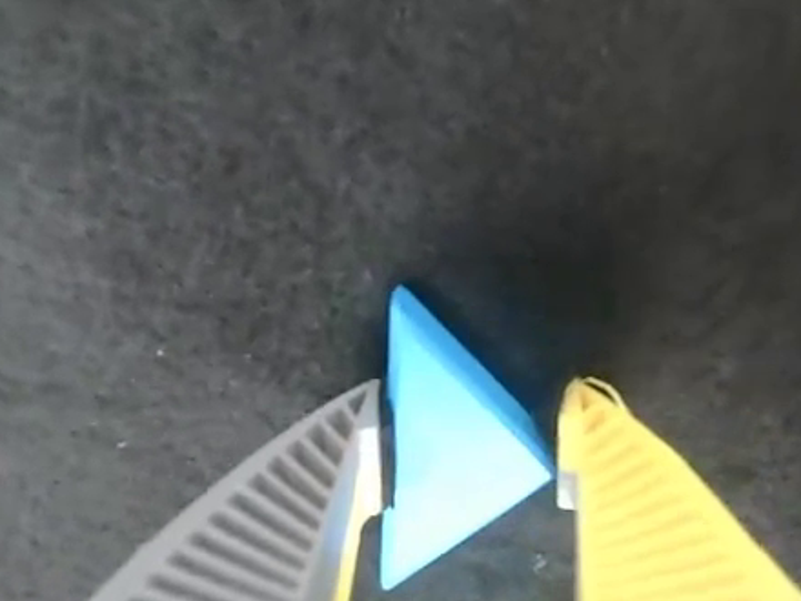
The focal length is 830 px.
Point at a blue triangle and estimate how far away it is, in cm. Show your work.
Pixel: (472, 456)
Endpoints: (394, 437), (539, 441)
Apparent size = √((539 - 394)² + (441 - 437)²) = 145 px
Actual size ≈ 1.9 cm
Depth = focal length × actual size / apparent size = 830 × 1.9 / 145 = 10.9 cm
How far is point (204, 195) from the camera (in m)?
0.098
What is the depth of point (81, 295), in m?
0.104
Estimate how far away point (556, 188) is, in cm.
9.7
